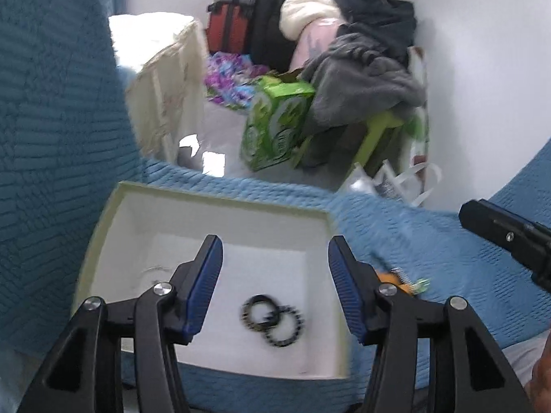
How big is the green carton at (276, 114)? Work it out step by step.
Real span ≈ 38.4 cm
Endpoints: (257, 169), (290, 75)
Span in the image = √((290 - 257)² + (169 - 75)²) = 100 px
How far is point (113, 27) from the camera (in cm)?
46.2
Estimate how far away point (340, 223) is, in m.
0.397
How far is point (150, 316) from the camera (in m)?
0.061
